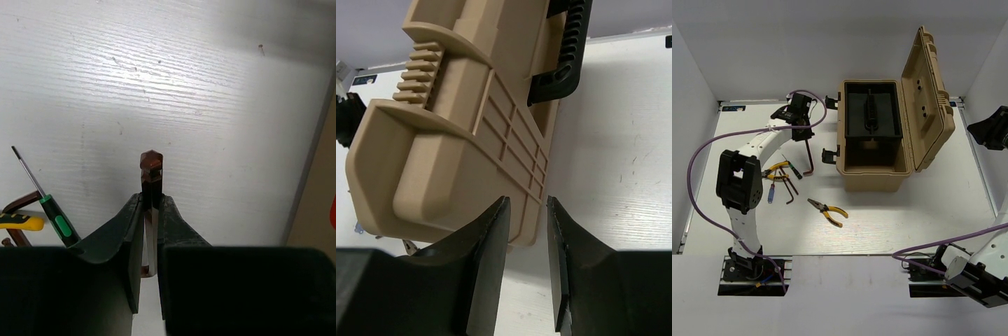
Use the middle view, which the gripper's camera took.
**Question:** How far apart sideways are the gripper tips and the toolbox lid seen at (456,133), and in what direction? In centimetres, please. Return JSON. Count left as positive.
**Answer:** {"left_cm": 4.3}

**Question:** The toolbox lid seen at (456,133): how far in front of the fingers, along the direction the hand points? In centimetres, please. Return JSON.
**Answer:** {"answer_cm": 3.8}

